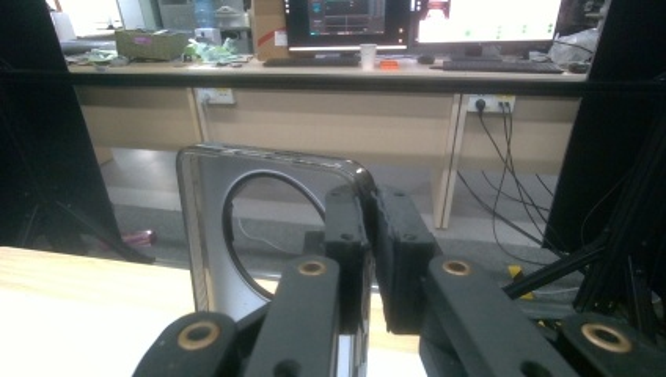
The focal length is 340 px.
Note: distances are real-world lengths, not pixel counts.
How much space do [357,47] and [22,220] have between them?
1582 mm

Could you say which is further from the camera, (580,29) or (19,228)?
(580,29)

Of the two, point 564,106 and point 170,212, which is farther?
point 170,212

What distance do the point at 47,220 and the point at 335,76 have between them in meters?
1.284

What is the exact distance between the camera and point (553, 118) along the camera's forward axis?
4.348 ft

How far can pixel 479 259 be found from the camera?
1.477 meters

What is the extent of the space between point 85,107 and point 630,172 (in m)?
2.279

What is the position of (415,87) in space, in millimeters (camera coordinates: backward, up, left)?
(-954, 285, -231)

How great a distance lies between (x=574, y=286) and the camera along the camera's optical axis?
127.9 centimetres

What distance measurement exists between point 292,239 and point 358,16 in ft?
3.570

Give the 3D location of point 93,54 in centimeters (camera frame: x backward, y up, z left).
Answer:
(-168.1, 67.0, 119.0)

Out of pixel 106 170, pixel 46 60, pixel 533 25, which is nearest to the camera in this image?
pixel 46 60

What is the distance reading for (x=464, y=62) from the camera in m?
1.477

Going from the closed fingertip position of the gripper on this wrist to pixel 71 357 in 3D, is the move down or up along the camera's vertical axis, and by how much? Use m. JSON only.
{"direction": "down", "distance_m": 0.166}

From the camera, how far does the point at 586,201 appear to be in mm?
1165

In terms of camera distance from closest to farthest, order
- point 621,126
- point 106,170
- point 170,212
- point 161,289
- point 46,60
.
point 161,289, point 621,126, point 46,60, point 170,212, point 106,170

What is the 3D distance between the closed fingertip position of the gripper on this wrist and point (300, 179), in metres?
0.040

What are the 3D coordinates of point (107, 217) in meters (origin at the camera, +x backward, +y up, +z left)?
(-1.382, -0.117, 0.919)

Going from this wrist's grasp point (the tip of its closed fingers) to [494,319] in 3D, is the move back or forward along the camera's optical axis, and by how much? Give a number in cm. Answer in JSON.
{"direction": "back", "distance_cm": 5.7}

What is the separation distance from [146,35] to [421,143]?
4.728 feet

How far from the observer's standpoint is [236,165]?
16.2 centimetres

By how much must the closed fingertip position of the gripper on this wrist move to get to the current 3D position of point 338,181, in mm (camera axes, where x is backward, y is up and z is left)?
(-16, 9, 7)

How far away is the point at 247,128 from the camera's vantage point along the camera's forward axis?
5.360 feet

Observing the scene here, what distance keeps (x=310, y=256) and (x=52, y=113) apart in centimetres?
149.8

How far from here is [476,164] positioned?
4.925 feet

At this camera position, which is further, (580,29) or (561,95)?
(580,29)

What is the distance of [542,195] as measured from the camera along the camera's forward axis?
1.654 m
